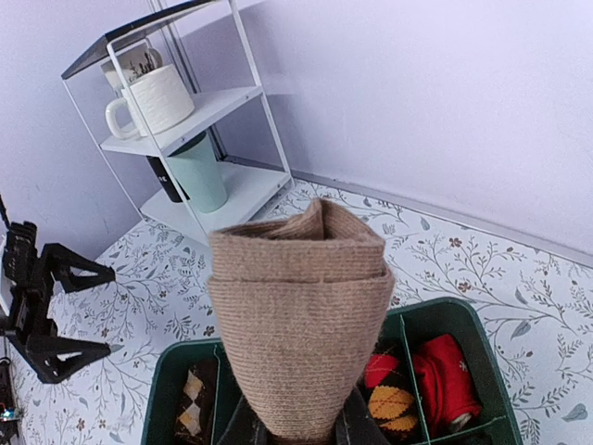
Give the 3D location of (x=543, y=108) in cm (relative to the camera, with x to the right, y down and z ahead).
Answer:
(27.9, -12.8, 26.9)

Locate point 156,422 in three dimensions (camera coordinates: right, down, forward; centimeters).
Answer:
(-13.2, 18.8, 23.3)

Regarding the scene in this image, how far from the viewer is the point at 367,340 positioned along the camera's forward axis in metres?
0.073

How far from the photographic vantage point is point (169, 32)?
617 millimetres

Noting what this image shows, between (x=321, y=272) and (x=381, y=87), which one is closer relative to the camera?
(x=321, y=272)

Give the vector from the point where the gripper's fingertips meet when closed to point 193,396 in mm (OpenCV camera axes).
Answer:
(-106, 123, 177)

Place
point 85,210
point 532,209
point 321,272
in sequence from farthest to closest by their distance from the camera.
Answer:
1. point 85,210
2. point 532,209
3. point 321,272

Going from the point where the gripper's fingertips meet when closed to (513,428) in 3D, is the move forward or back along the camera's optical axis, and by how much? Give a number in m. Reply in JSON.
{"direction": "forward", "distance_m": 0.059}

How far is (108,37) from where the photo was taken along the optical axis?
10.60 inches

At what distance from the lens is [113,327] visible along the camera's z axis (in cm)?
44.0

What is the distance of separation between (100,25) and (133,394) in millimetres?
700

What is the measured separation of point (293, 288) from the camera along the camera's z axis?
0.071m

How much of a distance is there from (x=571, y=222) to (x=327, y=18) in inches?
17.24

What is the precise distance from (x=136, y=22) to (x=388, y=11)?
0.305 meters

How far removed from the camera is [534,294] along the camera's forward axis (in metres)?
0.302

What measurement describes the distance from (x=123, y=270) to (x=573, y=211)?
0.752 meters

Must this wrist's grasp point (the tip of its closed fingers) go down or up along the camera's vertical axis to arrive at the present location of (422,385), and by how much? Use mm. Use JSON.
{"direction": "down", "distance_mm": 84}

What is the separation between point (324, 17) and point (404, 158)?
0.242 m

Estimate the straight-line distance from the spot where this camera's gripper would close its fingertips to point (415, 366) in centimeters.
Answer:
19.2

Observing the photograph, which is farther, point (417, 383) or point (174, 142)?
point (174, 142)

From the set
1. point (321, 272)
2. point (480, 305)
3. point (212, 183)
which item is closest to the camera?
point (321, 272)

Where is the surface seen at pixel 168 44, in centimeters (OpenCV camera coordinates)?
(-31.1, -42.2, 63.2)

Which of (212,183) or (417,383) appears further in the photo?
(212,183)

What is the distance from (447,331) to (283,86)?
0.467m

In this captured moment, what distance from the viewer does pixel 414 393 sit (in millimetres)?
215

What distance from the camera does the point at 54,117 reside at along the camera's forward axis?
496 millimetres

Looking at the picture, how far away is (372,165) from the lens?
0.520 meters
